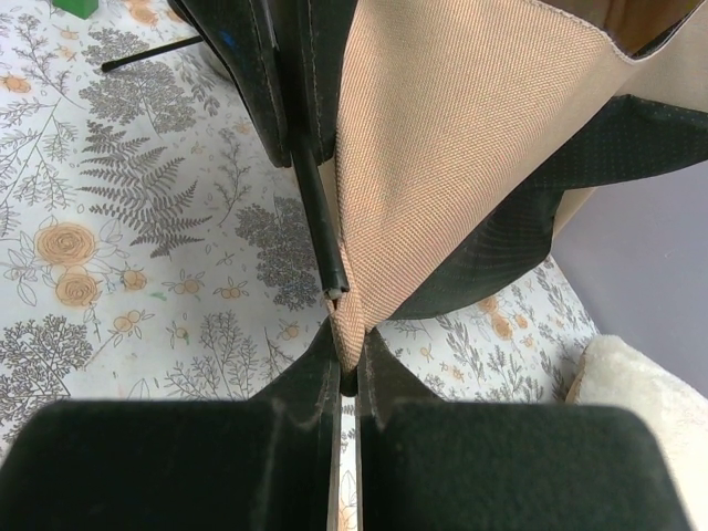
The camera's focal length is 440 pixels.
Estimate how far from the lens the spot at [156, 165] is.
~41.0 centimetres
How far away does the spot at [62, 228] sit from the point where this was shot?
~34.2 centimetres
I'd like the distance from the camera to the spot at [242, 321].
~37.1 centimetres
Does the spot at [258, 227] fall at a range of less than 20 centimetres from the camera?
no
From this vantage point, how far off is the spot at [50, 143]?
~37.3 centimetres
